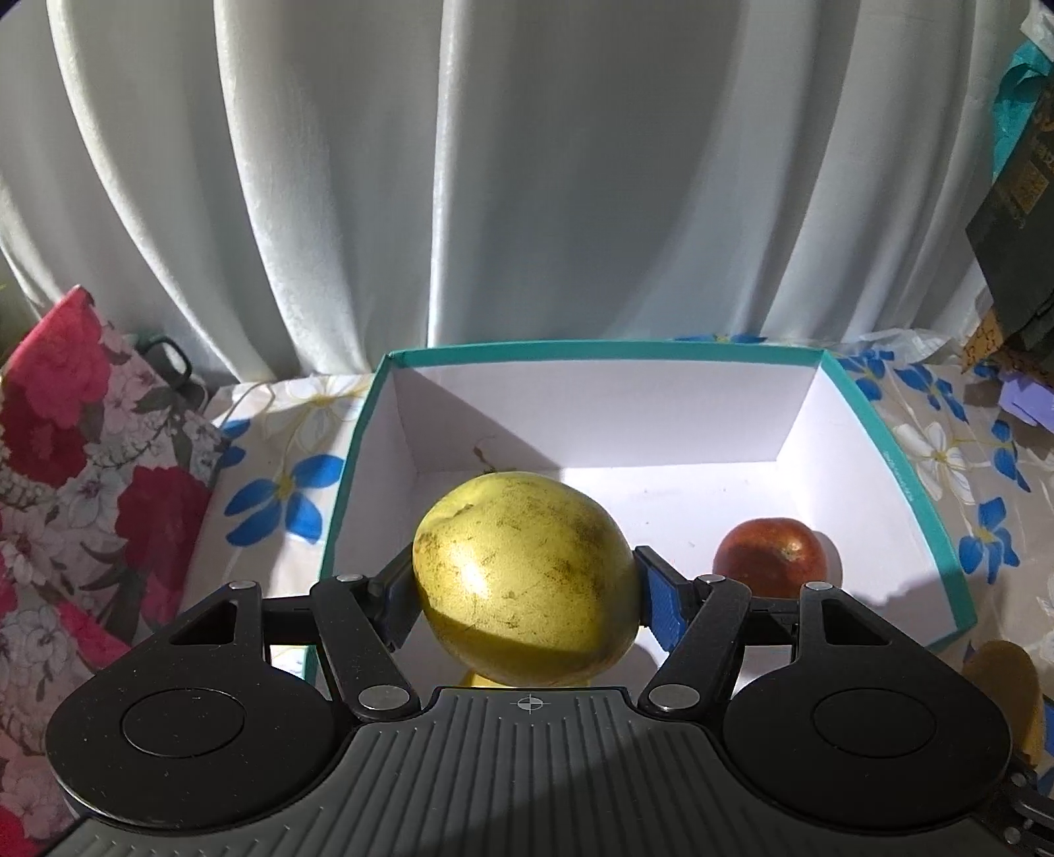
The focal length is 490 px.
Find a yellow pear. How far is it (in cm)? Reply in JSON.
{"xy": [525, 572], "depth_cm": 10.2}
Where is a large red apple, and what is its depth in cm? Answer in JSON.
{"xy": [774, 554], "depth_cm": 23.7}
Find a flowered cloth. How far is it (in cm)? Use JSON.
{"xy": [107, 465], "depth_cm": 24.1}
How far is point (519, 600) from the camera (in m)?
0.101
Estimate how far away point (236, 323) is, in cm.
39.1
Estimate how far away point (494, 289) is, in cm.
39.3
